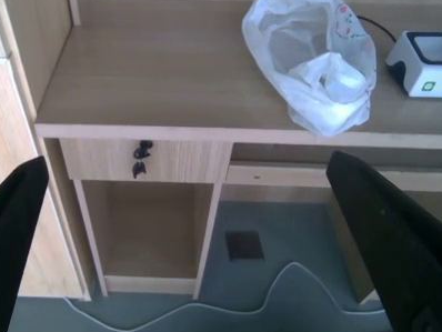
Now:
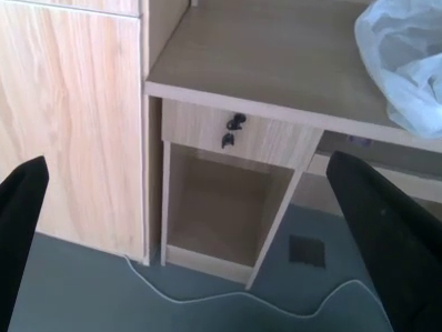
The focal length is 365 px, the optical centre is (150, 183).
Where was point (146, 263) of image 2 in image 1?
[87, 299]
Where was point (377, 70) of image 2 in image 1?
[270, 72]
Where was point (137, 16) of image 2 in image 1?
[4, 56]
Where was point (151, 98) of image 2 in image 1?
[46, 140]
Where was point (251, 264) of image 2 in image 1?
[194, 276]
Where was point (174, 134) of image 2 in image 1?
[82, 172]
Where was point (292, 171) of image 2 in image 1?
[212, 185]
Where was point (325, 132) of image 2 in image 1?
[235, 144]
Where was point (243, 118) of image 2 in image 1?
[150, 144]
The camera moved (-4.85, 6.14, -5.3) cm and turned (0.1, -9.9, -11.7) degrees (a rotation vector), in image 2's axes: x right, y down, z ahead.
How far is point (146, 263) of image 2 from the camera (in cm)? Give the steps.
Same point in image 1: (87, 299)
Lens distortion: small
With the camera's turn undone = (87, 299) rotated by (-0.1, 9.9, 11.7) degrees = (128, 289)
Disparity in y = 289 - 263 = 26 px
Pixels from centre = 289 - 183 = 106 px
Depth = (focal length × move down - pixels from centre × move ahead) / disparity = (365 × 6.14 - 106 × (-5.3)) / 26 = (2241.1 - (-561.8)) / 26 = 2802.9 / 26 = 107.8 cm
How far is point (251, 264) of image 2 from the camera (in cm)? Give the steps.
Same point in image 1: (194, 276)
Lens distortion: small
With the camera's turn undone = (194, 276) rotated by (-0.1, 9.9, 11.7) degrees = (239, 293)
Disparity in y = 293 - 264 = 29 px
Pixels from centre = 293 - 183 = 110 px
Depth = (focal length × move down - pixels from centre × move ahead) / disparity = (365 × 6.14 - 110 × (-5.3)) / 29 = (2241.1 - (-583)) / 29 = 2824.1 / 29 = 97.4 cm
